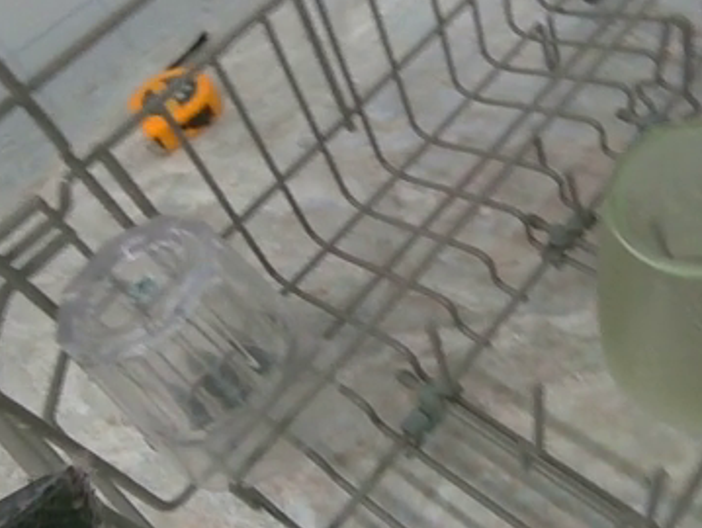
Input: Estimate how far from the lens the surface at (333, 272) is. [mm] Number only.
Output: 440
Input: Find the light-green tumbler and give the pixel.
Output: (699, 270)
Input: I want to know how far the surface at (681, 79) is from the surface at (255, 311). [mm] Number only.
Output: 294
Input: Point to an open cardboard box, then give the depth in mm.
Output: not in view
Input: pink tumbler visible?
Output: no
